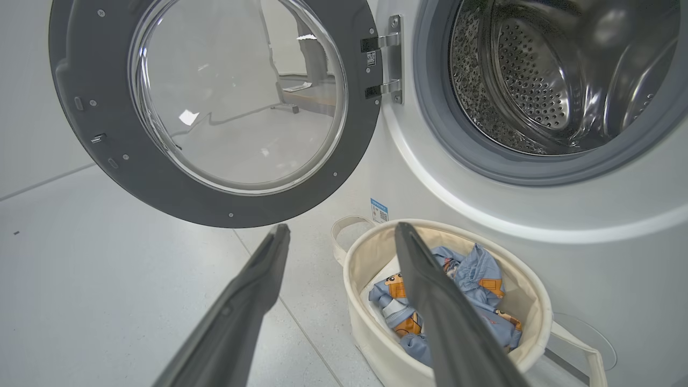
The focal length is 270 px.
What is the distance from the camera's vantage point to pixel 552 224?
37.1cm

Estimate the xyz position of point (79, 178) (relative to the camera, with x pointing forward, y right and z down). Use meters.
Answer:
(1.568, -1.608, -0.095)

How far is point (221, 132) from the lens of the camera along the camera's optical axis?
408 mm

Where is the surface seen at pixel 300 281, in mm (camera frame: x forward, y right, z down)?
(709, -110, 237)

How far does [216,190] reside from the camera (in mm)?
445

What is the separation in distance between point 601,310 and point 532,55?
520 millimetres

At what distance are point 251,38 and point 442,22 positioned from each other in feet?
0.927

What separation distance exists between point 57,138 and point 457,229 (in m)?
1.965

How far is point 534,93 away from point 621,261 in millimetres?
451

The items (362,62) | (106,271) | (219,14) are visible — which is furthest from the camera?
(106,271)

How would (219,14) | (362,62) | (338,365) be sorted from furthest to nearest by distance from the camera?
(338,365), (362,62), (219,14)

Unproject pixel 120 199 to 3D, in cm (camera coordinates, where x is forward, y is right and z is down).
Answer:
(130.4, -111.1, 2.8)

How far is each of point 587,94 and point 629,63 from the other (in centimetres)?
8.6

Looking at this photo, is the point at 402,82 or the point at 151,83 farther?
the point at 402,82

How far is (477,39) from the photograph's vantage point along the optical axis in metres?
0.586

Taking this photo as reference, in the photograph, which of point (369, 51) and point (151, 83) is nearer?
point (151, 83)

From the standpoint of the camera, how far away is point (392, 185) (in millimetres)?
616

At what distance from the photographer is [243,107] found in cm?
40.4

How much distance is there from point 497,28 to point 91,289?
1322 mm

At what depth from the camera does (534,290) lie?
36.8 centimetres

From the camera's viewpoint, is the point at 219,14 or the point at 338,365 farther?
the point at 338,365

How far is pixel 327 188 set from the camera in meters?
0.527

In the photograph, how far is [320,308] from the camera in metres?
0.630
